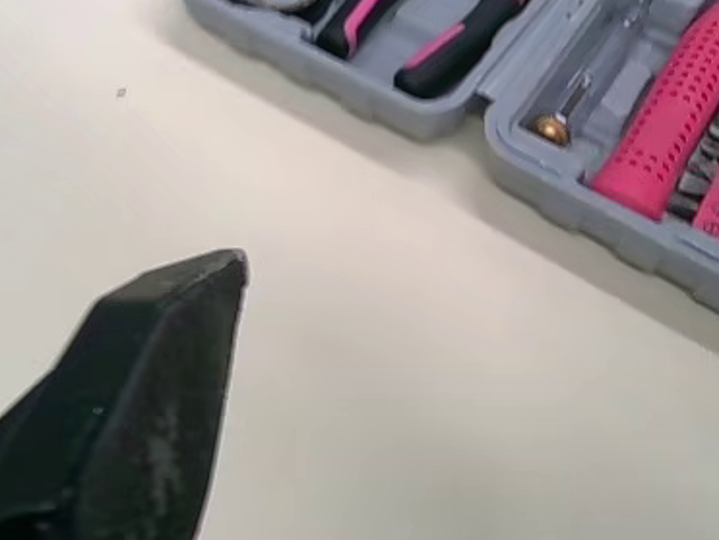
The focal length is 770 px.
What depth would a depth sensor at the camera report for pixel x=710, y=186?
Around 221 mm.
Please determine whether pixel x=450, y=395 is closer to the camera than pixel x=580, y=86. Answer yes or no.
yes
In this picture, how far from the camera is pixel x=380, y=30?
Depth: 259 mm.
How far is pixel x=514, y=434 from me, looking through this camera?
The depth is 199 mm.
